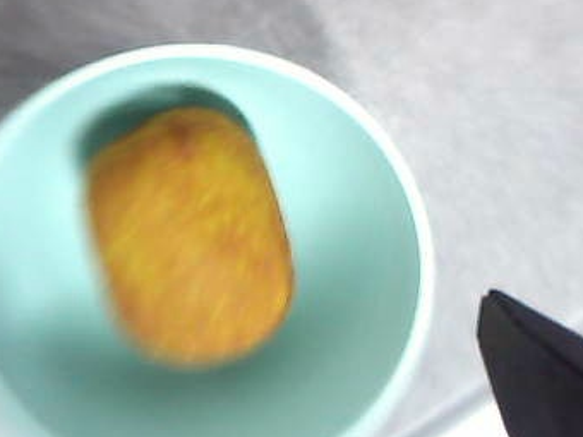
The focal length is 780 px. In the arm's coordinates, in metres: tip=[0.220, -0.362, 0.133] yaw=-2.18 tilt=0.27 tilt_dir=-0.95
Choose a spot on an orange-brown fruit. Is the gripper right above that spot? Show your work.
Orange-brown fruit: pixel (187, 223)
Where the gripper would land: (173, 217)
Gap right in the image: about 0.003 m
Gap up in the image: about -0.001 m
Image right, in the arm's axes = (cos(yaw), sin(yaw)) = (cos(-2.18), sin(-2.18)) = (-0.572, -0.820)
Image up, in the arm's axes = (-sin(yaw), cos(yaw)) = (0.820, -0.572)
Move = gap right * image right + gap up * image up = 0.003 * (-0.572, -0.820) + (-0.001) * (0.820, -0.572) = (-0.003, -0.002) m
Goal = tip + move = (0.220, -0.362) + (-0.003, -0.002) = (0.217, -0.364) m
Length of the move = sqrt((-0.003)^2 + (-0.002)^2) = 0.004 m
Lined up (within 0.02 m)? 0.004 < 0.02, so yes
